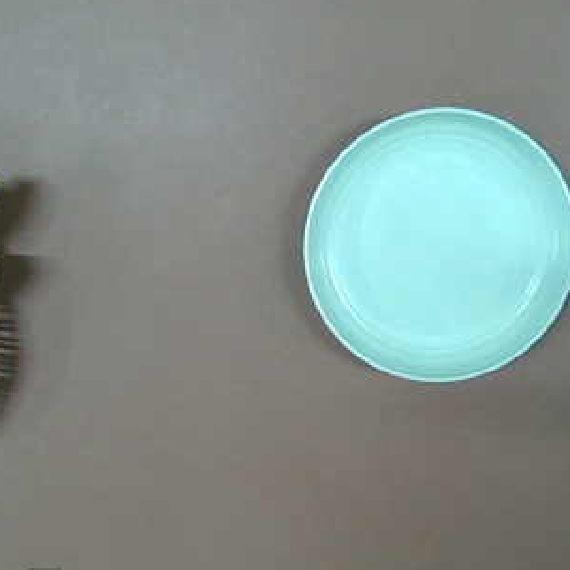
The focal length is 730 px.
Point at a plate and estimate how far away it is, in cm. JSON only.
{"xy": [443, 226], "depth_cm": 54.6}
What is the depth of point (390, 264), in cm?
55.2
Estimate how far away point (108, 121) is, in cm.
54.2
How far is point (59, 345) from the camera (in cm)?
58.3
